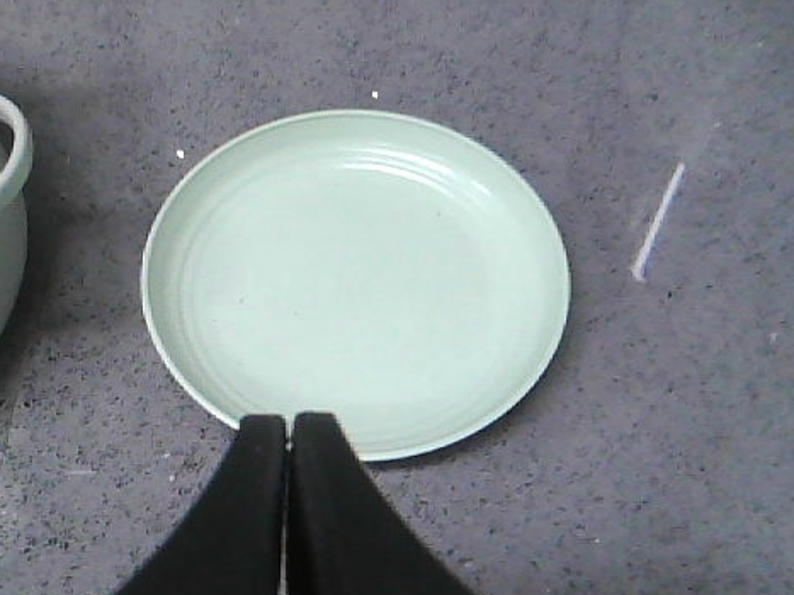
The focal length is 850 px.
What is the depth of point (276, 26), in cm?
53.6
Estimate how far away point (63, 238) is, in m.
0.444
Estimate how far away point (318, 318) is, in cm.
40.0
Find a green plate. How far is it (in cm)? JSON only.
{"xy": [352, 266], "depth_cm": 41.6}
